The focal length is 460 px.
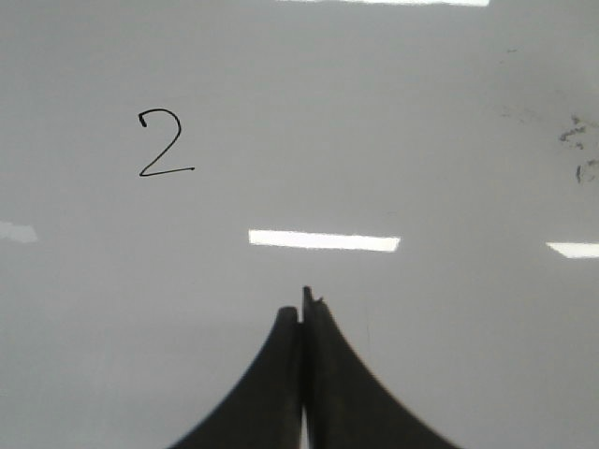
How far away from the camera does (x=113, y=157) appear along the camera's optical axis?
1.232ft

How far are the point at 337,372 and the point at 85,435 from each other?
342 millimetres

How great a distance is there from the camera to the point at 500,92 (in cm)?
39.2

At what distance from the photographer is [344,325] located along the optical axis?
14.16 inches

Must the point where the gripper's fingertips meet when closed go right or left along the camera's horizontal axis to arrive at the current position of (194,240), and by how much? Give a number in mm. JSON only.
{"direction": "left", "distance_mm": 84}

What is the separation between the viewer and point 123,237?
0.365 m

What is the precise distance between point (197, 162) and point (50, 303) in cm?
15.7

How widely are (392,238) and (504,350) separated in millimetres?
121

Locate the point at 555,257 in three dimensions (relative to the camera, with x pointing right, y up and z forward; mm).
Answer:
(206, -35, 369)

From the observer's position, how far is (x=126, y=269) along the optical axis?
14.25 inches

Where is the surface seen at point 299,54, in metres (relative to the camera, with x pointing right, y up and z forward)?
(0.003, 0.136, 0.395)

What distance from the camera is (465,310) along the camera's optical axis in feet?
1.189

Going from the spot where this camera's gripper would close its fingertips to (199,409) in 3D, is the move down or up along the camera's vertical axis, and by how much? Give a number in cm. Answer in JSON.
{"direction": "down", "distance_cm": 11.5}

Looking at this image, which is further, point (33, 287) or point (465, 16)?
point (465, 16)

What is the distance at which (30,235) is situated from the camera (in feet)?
1.198

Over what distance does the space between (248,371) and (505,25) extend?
41.8cm

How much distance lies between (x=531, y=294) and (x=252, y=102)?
27.2 cm

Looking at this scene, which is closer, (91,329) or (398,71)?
(91,329)

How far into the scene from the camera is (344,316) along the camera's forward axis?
0.360 meters

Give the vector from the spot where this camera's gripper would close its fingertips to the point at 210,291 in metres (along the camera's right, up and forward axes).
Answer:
(-0.071, -0.029, 0.244)

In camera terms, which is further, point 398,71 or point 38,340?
point 398,71

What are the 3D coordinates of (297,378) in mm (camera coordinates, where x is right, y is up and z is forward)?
(0, -30, 83)

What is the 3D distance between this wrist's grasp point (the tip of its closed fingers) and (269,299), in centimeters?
24.8

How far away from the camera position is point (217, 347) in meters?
0.356

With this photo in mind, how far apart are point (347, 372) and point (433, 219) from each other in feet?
1.013
